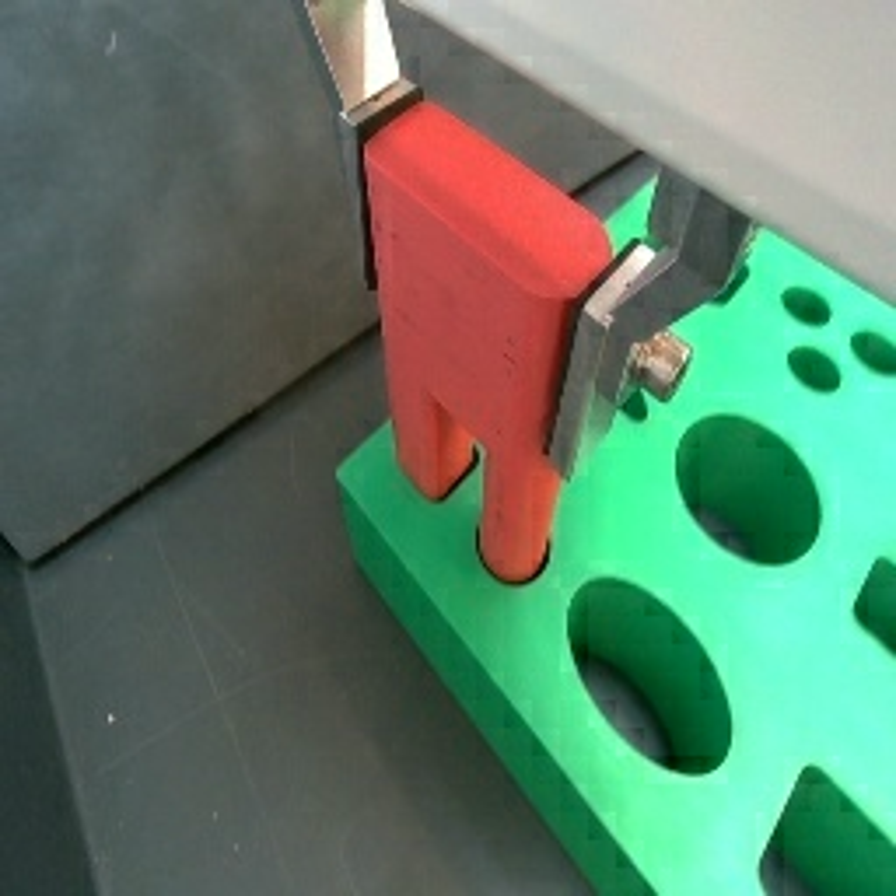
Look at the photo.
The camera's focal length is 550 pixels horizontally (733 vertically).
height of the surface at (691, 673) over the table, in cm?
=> It's 4cm up.
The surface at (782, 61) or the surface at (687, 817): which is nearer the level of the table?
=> It's the surface at (687, 817).
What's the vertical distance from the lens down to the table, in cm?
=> It's 22cm up.
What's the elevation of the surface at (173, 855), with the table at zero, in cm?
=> Its height is 0cm.
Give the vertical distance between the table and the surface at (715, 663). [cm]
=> Its height is 5cm.
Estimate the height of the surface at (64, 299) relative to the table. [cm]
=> It's 6cm up.
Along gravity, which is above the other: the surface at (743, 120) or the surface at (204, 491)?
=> The surface at (743, 120) is higher.
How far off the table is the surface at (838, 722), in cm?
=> It's 5cm up.
